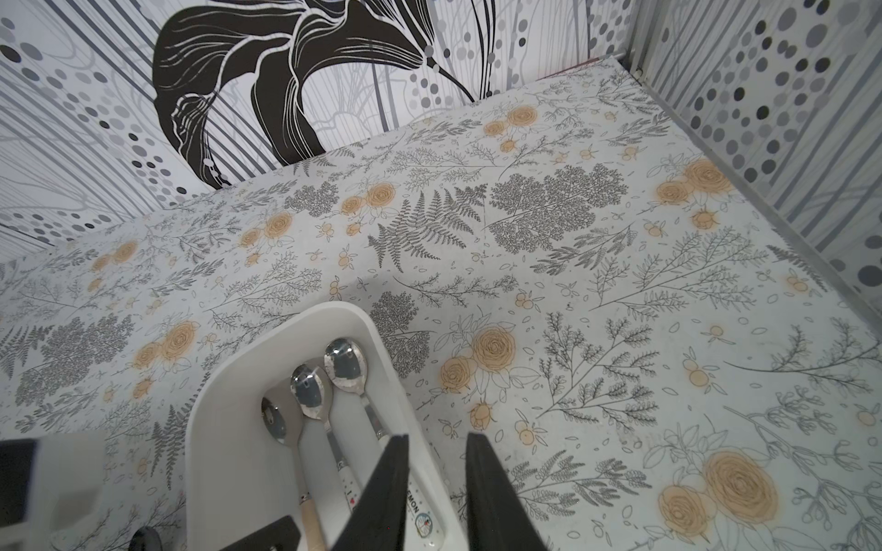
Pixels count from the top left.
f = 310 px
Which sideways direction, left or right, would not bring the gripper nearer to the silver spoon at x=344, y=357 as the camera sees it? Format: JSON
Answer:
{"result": "right"}
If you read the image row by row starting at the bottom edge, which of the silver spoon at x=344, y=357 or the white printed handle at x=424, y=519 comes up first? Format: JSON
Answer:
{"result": "the white printed handle"}
